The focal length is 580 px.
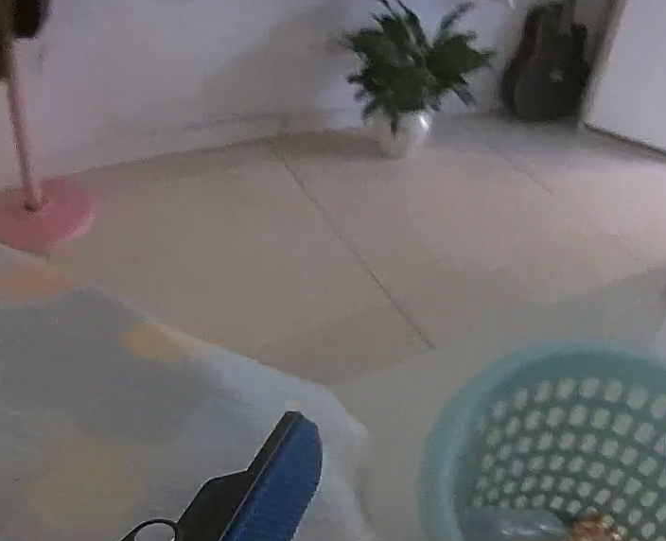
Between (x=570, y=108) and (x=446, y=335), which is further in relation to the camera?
(x=570, y=108)

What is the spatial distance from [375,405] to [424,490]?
0.316 metres

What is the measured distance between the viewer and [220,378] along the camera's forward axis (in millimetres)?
254

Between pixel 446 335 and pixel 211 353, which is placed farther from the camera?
pixel 446 335

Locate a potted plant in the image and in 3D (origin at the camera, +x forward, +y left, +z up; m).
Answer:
[414, 65], at (1.680, -0.226, 0.618)

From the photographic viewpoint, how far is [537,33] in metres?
2.089

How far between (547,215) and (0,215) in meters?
1.686

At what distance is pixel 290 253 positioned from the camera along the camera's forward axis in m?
1.505

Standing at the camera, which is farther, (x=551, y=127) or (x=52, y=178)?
(x=551, y=127)

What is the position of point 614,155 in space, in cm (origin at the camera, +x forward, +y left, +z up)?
(217.8, -114.4, 48.6)

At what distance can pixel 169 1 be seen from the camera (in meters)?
1.544

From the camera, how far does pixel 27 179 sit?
4.766 feet

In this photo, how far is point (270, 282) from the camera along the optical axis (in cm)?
140.9

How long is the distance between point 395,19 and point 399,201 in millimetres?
575

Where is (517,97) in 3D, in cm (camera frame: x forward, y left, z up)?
(222.1, -72.9, 71.1)

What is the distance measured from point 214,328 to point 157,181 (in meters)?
0.648

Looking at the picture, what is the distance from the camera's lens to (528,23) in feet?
6.878

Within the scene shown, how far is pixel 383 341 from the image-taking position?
128.4 cm
